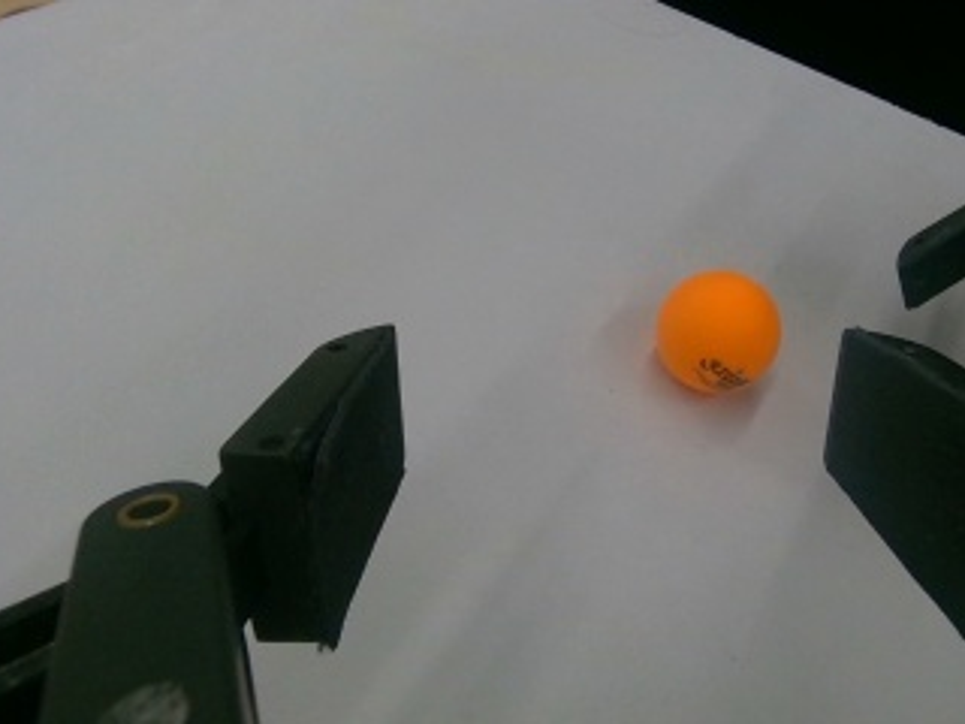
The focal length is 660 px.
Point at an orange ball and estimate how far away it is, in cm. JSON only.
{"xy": [719, 327], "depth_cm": 19.9}
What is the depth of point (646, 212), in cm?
27.9
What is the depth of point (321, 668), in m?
0.156
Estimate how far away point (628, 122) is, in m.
0.315
